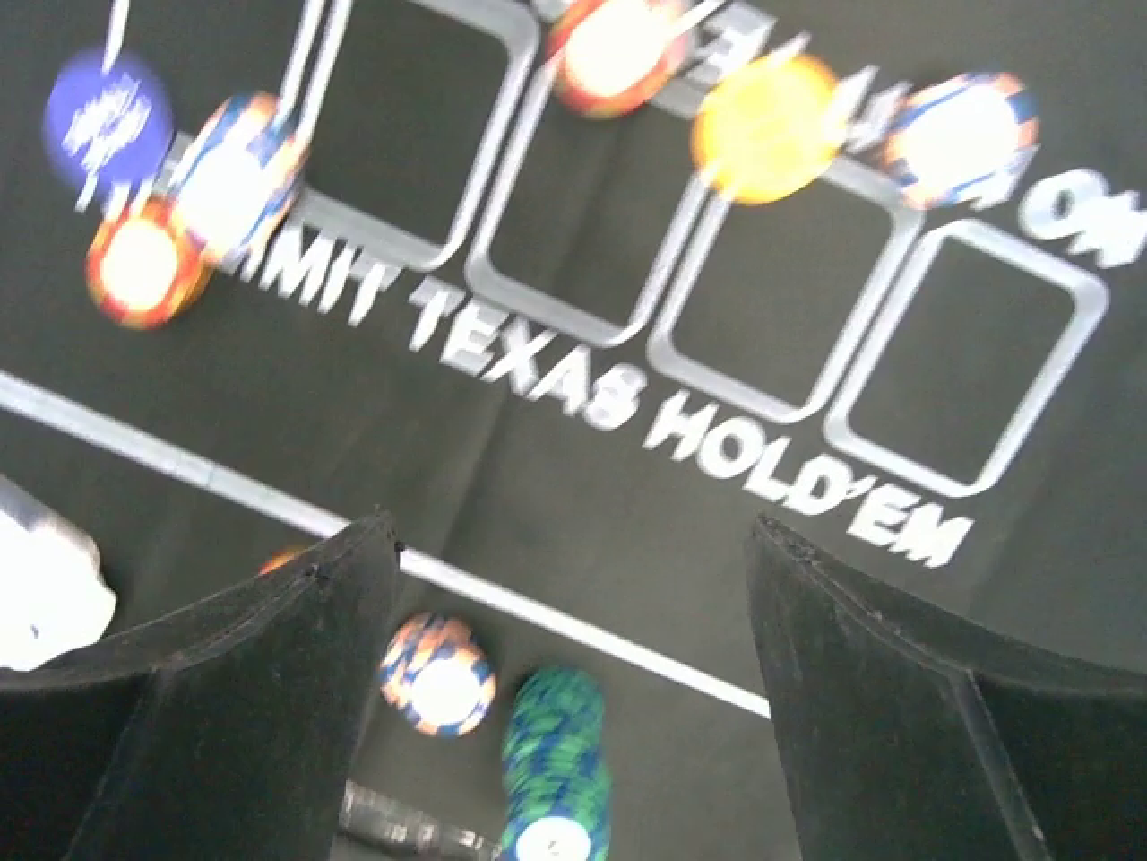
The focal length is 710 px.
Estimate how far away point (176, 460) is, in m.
0.308
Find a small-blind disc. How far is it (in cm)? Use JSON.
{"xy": [766, 130], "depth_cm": 25.6}
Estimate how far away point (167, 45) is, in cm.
26.4
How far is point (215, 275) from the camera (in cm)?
28.6
